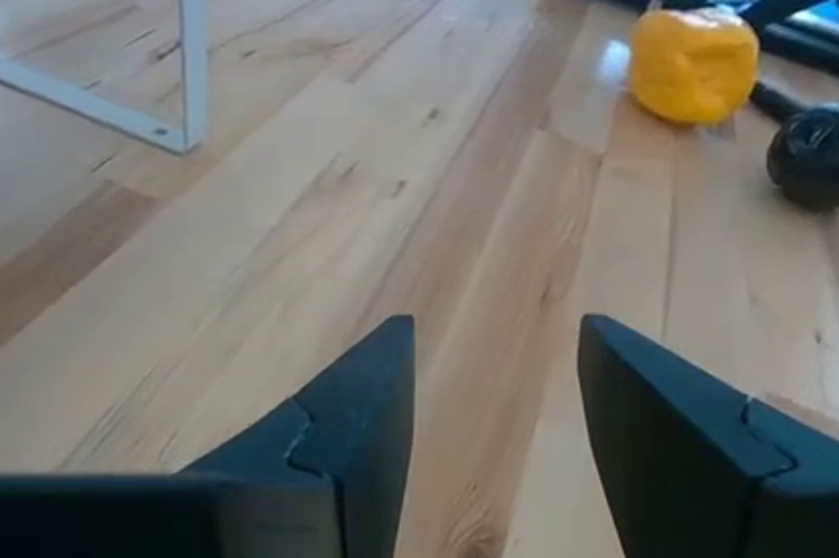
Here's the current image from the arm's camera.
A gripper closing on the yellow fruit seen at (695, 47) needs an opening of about 8.0 cm.
